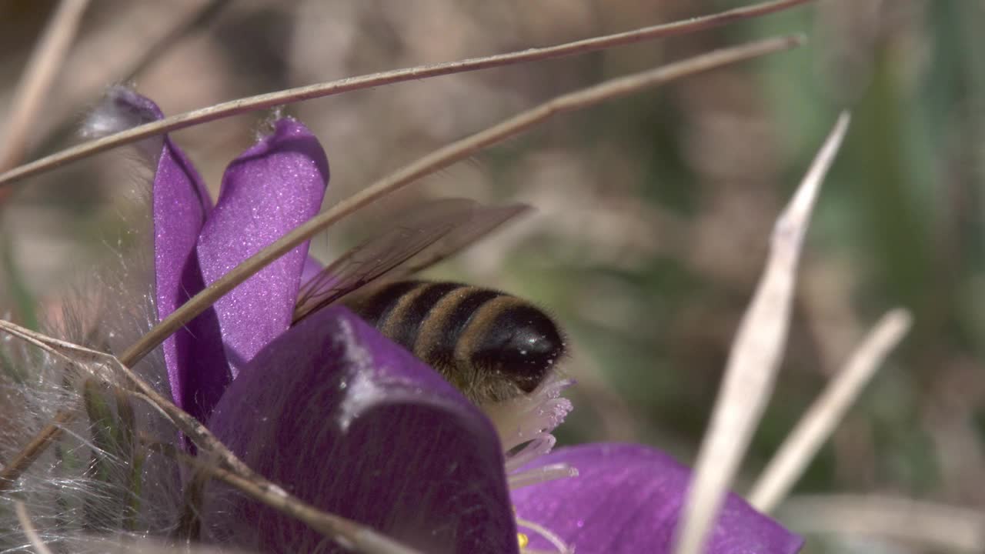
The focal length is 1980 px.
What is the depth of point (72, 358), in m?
0.052
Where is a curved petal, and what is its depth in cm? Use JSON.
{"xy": [175, 244], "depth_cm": 5.3}
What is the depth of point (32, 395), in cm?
5.3
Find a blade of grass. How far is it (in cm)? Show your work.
Location: (440, 164)
Edge pixels: (120, 356), (795, 35)
Apparent size = √((795 − 120)² + (356 − 35)²) = 747 px
Physical size ≈ 1.9 cm
Distance from the camera = focal length × physical size / apparent size = 1980 × 1.9 / 747 = 5.0 cm
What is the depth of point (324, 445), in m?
0.049
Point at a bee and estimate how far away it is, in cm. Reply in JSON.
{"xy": [443, 311], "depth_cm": 5.1}
